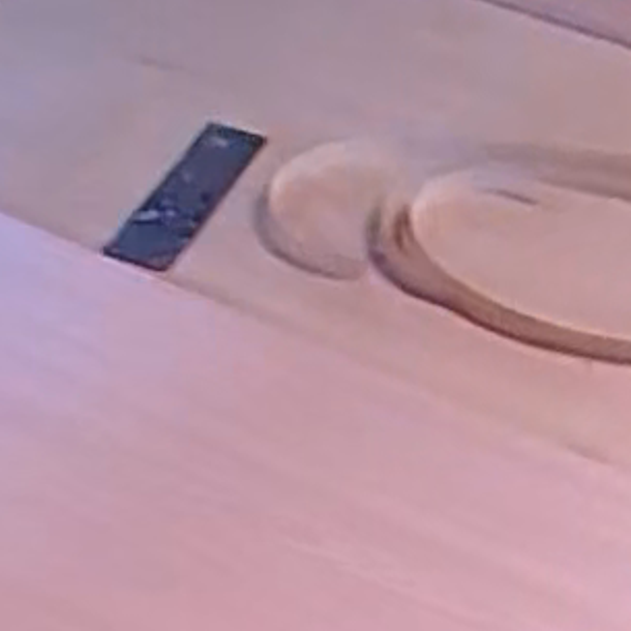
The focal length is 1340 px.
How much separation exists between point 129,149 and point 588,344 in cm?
39.0

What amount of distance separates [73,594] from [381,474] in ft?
0.67

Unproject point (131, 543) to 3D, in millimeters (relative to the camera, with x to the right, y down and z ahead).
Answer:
(-105, 130, 759)

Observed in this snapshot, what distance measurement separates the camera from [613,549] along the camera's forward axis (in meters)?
0.79

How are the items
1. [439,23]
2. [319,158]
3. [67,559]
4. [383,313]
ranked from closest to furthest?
[67,559] < [383,313] < [319,158] < [439,23]

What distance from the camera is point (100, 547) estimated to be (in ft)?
2.48

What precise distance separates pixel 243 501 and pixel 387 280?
25.7 cm

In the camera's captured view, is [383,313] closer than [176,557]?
No

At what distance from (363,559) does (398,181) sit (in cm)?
38.6

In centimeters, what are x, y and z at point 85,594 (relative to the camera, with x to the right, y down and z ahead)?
(-12.7, 15.4, 72.9)

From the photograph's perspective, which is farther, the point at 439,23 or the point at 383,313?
the point at 439,23

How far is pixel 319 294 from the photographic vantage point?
38.08 inches

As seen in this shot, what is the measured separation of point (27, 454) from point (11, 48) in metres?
0.45

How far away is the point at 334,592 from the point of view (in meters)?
0.74

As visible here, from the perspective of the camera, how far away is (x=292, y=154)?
3.529ft

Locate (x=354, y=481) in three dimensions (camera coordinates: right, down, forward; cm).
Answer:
(2.3, 10.0, 81.4)

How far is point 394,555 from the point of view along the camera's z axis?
2.524 feet

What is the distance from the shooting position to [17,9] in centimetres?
117.2

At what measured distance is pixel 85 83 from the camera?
110.2 cm

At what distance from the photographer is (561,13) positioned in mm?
1268

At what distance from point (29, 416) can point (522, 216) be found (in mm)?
400

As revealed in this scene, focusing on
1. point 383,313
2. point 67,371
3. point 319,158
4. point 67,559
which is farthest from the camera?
point 319,158
